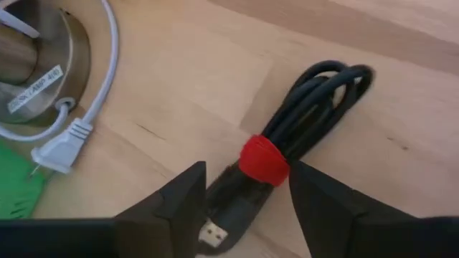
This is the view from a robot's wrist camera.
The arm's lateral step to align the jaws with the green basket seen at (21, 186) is 6 in to the left.
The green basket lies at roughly 6 in from the camera.
